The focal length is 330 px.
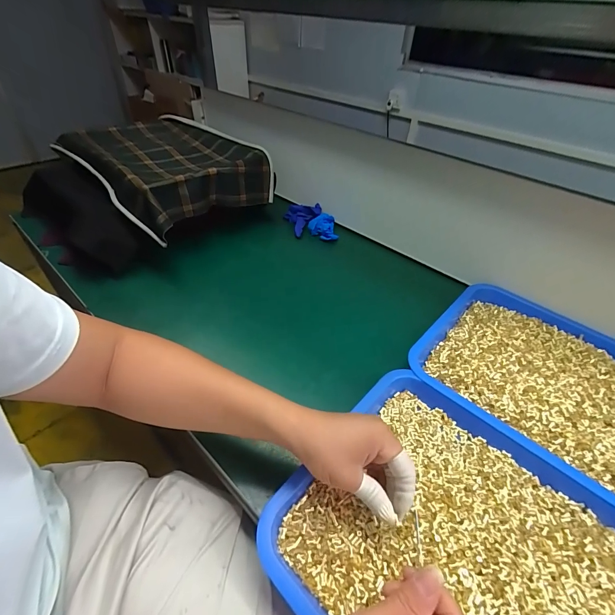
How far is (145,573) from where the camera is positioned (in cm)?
32.5

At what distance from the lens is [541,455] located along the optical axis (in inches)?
15.23

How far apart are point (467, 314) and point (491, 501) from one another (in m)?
0.310

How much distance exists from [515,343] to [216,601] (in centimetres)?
51.8

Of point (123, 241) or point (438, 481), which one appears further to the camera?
point (123, 241)

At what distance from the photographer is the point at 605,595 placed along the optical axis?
0.309 m

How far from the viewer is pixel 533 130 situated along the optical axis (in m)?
1.529

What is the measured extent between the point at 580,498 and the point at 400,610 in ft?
0.903

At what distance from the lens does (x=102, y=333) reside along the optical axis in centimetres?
34.5

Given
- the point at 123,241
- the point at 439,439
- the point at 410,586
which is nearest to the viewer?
the point at 410,586

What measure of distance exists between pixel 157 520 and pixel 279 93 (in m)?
2.648

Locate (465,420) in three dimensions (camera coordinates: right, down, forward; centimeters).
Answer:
(20.8, 14.9, 43.4)

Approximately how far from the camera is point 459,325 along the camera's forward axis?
56.5 centimetres

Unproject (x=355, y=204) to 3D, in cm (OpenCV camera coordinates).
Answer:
(13.0, -28.0, 89.6)

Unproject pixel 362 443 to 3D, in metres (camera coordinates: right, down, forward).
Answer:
(0.051, 0.126, 0.305)

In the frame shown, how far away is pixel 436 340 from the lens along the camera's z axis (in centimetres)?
53.6

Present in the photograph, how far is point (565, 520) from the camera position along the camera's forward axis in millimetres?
354

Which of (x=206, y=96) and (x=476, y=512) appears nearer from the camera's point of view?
(x=476, y=512)

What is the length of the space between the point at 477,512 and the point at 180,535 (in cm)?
32.3

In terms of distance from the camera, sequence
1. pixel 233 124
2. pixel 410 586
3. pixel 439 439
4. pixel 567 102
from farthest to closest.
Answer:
1. pixel 567 102
2. pixel 233 124
3. pixel 439 439
4. pixel 410 586

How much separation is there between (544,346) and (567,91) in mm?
1475

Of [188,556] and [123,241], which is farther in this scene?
[123,241]

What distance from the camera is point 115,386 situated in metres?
0.345
